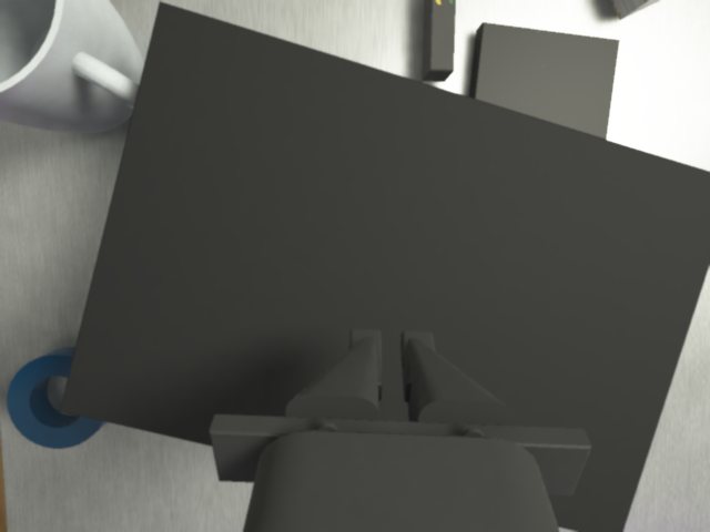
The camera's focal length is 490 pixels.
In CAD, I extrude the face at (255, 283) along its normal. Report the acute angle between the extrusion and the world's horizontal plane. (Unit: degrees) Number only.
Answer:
90
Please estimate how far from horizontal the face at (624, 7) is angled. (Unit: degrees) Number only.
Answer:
90
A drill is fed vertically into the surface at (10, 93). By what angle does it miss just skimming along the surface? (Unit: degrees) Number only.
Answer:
1
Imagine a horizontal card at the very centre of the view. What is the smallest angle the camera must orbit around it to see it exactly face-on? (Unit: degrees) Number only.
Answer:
6
